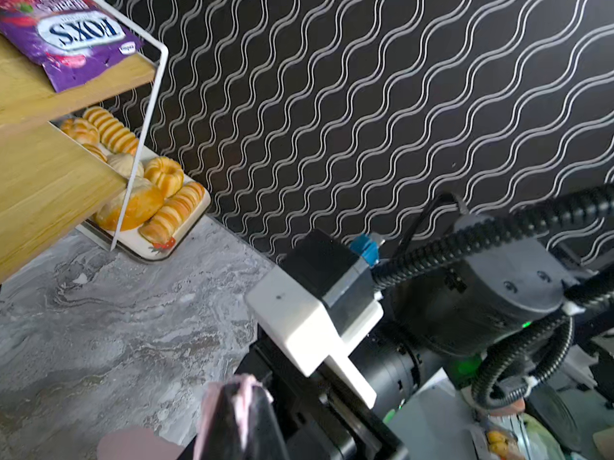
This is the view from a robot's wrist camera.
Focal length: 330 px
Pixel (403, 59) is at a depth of 53.4cm.
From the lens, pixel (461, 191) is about 62.3cm away.
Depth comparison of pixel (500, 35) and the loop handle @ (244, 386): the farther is pixel (500, 35).
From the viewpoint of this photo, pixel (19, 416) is 34.1cm away.
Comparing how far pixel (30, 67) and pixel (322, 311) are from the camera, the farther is pixel (30, 67).
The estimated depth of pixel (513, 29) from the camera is 49.2cm.
